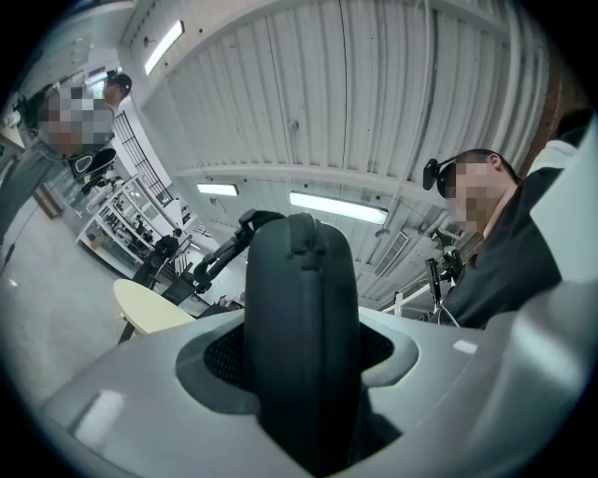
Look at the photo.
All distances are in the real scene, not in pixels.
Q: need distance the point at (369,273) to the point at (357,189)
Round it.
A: I get 1.90 m.
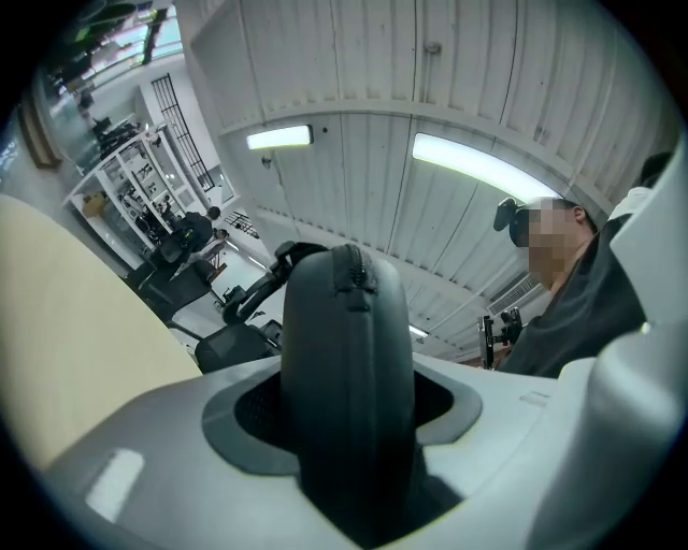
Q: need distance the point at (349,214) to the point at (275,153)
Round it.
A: I get 1.57 m.
